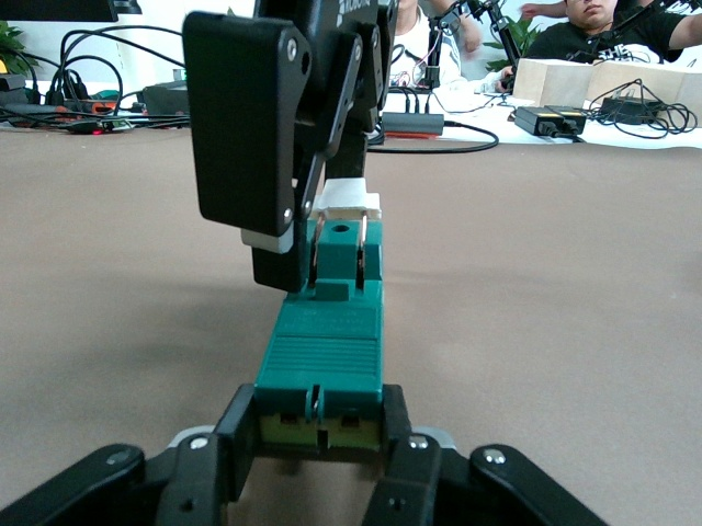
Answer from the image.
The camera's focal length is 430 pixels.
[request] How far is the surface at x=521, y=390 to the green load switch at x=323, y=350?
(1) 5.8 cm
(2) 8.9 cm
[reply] 2
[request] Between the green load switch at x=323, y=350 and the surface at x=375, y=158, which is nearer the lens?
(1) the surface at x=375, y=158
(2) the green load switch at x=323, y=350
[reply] 2
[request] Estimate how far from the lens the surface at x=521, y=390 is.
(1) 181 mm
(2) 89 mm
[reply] 1
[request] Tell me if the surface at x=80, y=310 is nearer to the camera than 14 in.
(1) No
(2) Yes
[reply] 2
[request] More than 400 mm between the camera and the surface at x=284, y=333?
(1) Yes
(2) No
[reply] 2
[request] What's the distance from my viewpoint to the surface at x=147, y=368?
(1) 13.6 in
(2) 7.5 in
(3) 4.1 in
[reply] 2
